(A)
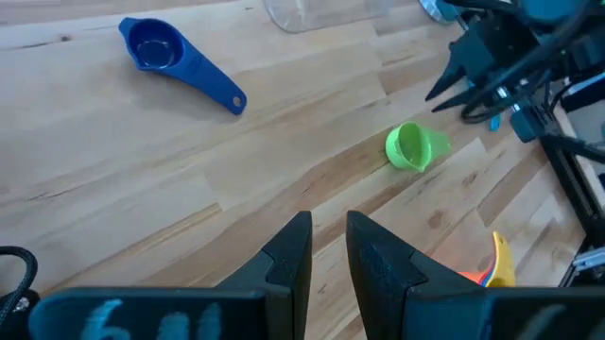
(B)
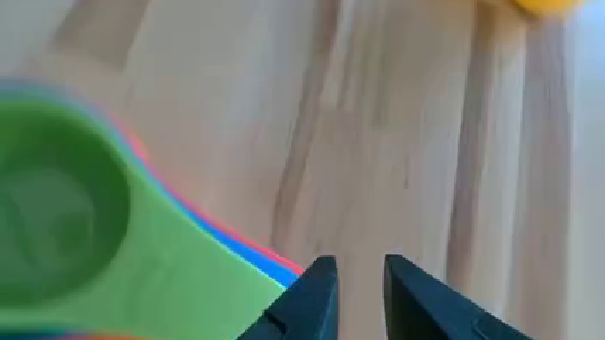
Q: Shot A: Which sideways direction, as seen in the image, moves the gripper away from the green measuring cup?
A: left
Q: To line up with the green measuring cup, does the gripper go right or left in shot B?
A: left
